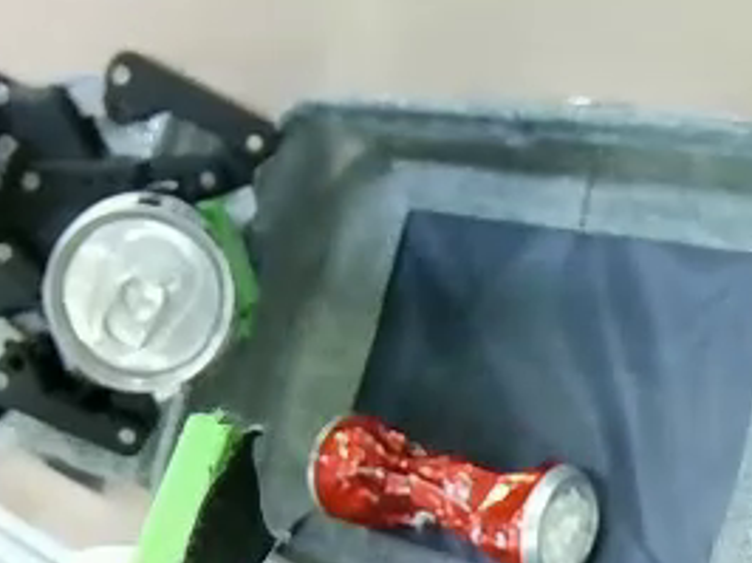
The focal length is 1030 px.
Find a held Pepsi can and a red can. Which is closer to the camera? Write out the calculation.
Held Pepsi can: at (139, 289), depth ≈ 28.9 cm
Red can: at (442, 496), depth ≈ 42.0 cm
Compare the depths: 28.9 < 42.0
Closer to the camera: held Pepsi can
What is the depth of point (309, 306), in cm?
53.0
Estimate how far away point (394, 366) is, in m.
0.507
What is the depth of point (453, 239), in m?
0.514
